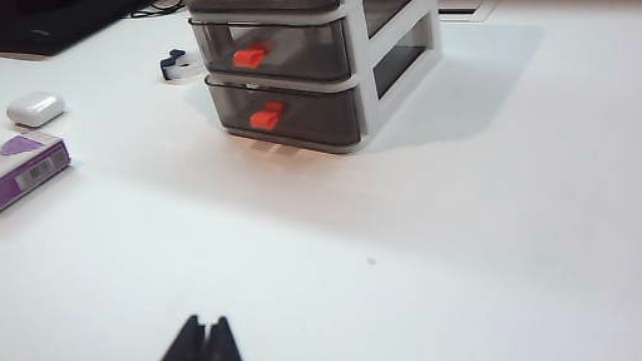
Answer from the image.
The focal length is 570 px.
1. Would you say the drawer @ <243, 48> is less than 30 inches from the gripper's fingertips? Yes or no?
Yes
